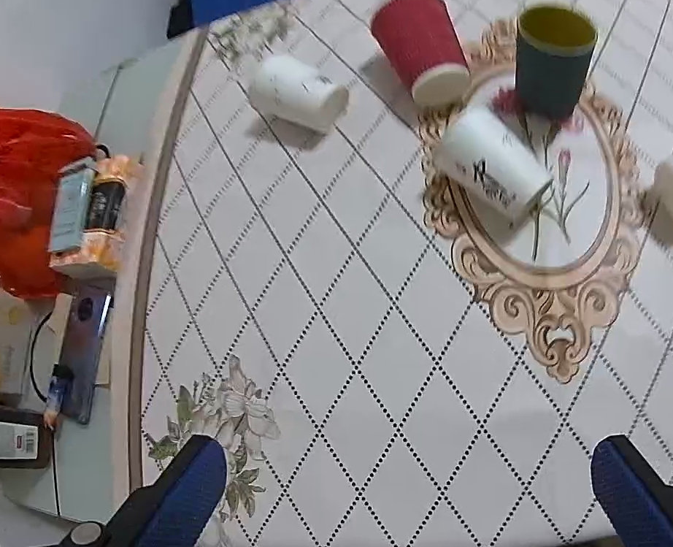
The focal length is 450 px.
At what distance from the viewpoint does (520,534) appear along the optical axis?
0.958 feet

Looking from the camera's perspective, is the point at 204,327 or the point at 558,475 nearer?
the point at 558,475

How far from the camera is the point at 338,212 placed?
0.43 m

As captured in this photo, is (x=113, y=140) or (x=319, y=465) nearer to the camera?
(x=319, y=465)

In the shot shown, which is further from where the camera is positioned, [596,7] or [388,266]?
[596,7]

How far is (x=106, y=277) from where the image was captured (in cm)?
48.7

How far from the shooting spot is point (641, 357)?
30.7 centimetres

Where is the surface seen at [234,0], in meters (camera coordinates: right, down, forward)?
(-0.271, -0.662, 0.928)

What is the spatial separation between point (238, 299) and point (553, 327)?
0.29 meters

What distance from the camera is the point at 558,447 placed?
0.31 m

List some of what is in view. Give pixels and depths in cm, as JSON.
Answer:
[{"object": "red paper cup", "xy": [418, 49], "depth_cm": 39.5}, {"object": "patterned table", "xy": [373, 337], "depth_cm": 38.2}, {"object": "white printed cup", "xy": [491, 169], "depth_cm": 34.0}, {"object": "dark green cup", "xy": [553, 60], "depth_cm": 31.8}, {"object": "small white cup", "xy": [296, 93], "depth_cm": 42.6}]

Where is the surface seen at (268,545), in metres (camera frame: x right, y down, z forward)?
(-0.070, 0.242, 0.348)

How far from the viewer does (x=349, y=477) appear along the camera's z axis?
1.144 feet

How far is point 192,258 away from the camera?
1.532ft

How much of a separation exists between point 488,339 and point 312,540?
233 millimetres

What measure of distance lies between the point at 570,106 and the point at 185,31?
104.1 centimetres

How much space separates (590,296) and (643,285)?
54mm

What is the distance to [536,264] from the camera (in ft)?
1.18
